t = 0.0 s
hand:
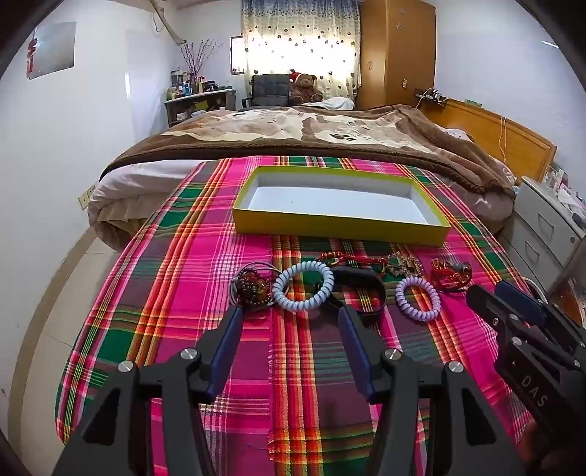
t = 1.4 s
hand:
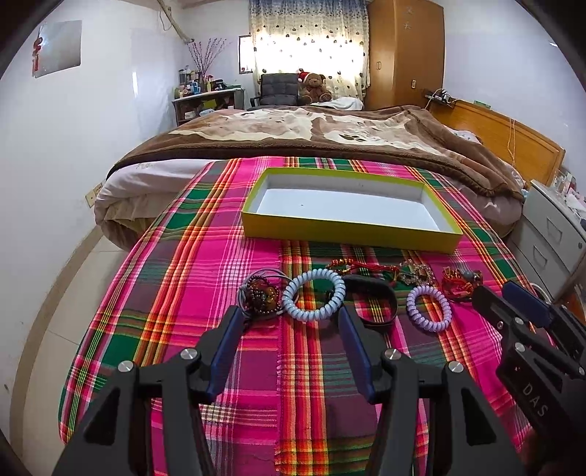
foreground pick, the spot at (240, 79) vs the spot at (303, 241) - The spot at (303, 241)
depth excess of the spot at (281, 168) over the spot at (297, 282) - 15.5 centimetres
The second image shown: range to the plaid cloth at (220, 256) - 24.2 centimetres
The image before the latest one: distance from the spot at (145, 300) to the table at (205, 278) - 6.8 centimetres
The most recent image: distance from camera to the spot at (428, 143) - 103.2 centimetres
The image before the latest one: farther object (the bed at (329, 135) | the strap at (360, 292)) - The bed
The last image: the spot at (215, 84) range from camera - 193.3 centimetres
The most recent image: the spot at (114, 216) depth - 58.7 centimetres
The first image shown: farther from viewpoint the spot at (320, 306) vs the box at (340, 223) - The box at (340, 223)
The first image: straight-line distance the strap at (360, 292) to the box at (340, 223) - 8.2 centimetres
